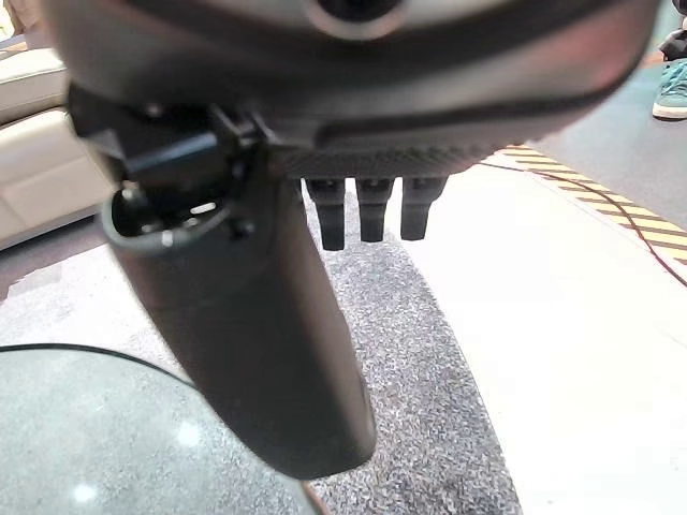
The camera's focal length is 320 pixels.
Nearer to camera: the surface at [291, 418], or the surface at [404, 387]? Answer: surface at [291, 418]
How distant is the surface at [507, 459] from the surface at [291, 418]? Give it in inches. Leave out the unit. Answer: 13.8
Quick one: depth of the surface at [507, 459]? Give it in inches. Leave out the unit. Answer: 13.2
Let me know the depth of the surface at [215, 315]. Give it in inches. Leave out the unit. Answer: 2.5
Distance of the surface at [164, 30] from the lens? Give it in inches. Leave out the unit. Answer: 1.7
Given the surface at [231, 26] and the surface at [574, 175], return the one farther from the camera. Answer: surface at [574, 175]
